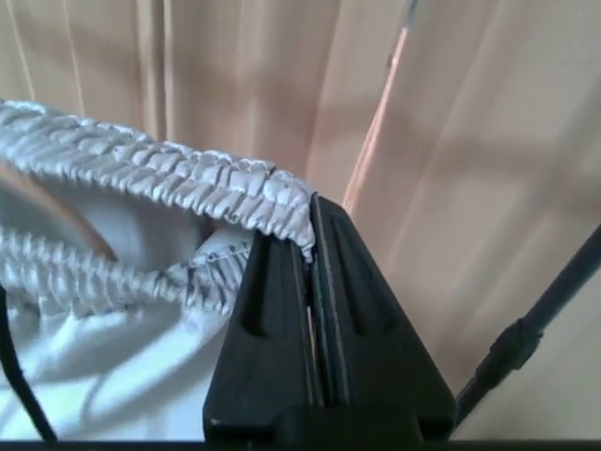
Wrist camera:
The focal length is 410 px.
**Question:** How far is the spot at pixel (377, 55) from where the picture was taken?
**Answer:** 54.2 centimetres

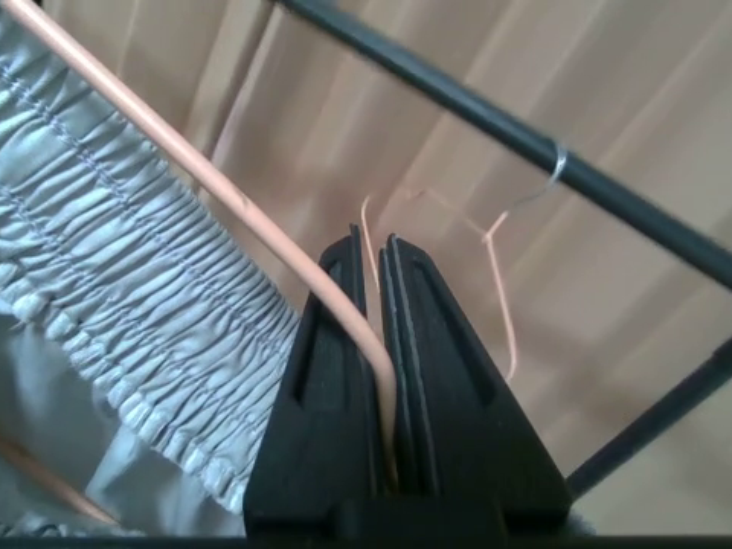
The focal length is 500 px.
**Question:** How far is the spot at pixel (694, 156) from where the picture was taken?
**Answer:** 54.4 centimetres

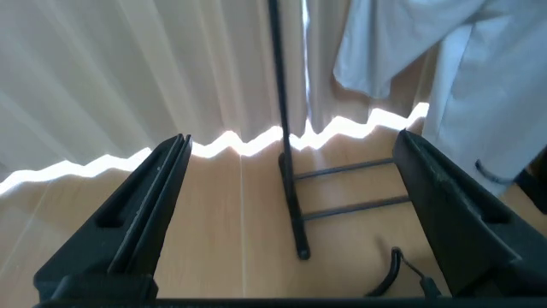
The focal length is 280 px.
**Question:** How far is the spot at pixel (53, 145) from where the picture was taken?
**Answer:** 100.8 centimetres

